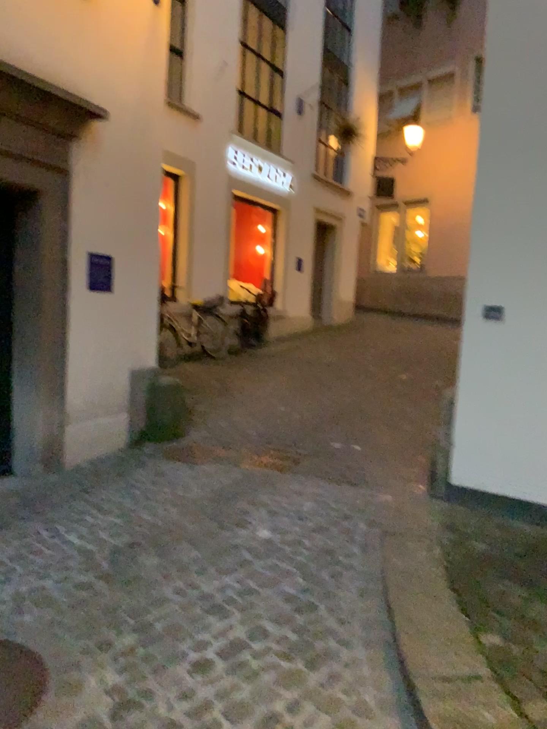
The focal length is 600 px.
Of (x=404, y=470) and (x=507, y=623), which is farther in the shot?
(x=404, y=470)

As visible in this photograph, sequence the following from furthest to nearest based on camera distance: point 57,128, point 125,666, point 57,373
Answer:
point 57,373
point 57,128
point 125,666

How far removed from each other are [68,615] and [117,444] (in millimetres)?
2437

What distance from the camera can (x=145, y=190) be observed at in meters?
4.86

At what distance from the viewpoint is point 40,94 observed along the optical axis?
12.9ft

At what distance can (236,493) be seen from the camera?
150 inches

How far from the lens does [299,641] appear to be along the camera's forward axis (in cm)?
229

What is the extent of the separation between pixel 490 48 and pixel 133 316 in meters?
3.16

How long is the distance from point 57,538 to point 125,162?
9.58 feet

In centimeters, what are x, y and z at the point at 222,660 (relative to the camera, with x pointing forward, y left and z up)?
(216, 18, -109)

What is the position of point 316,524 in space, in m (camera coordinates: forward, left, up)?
(3.38, -0.25, -0.94)

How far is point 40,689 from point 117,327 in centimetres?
311

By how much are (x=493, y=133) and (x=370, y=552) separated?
7.86ft

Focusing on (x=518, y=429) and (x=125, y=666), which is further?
(x=518, y=429)

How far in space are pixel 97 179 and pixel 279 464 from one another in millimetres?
2602

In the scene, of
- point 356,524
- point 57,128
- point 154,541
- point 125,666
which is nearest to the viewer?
point 125,666

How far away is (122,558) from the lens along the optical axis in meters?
2.92

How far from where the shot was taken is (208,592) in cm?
261

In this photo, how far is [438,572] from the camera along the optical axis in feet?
8.92

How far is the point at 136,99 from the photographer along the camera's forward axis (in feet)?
16.0

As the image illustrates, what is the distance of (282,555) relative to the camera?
2992 mm

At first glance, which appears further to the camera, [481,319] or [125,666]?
[481,319]

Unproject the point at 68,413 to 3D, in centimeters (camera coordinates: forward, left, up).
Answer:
(442, 149, -41)
